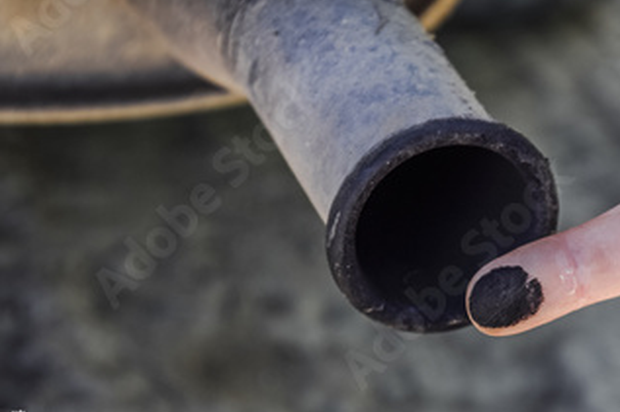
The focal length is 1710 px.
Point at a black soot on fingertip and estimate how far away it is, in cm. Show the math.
Location: (505, 297)
Edge pixels: (468, 311), (540, 286)
Apparent size = √((540 − 468)² + (311 − 286)²) = 76 px
True size ≈ 1.4 cm
Distance from the camera = focal length × true size / apparent size = 1710 × 1.4 / 76 = 31.5 cm
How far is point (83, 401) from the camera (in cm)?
41.8
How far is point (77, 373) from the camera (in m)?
0.422
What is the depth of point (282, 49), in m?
0.337
